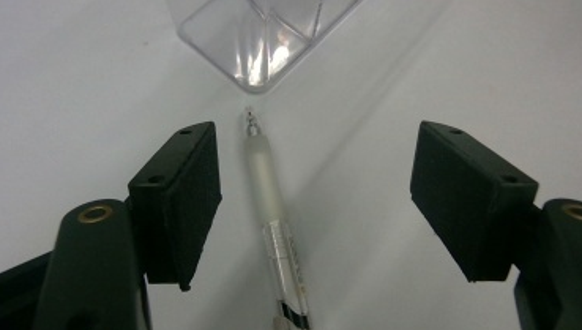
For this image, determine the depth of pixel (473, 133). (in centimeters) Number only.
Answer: 17.0
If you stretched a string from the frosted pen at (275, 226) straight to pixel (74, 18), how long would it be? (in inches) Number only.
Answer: 5.9
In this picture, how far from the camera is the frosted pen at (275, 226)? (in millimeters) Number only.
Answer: 148
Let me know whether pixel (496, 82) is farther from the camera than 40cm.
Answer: no
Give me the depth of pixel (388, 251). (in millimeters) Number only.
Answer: 149
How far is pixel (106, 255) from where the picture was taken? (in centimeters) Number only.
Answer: 6.1
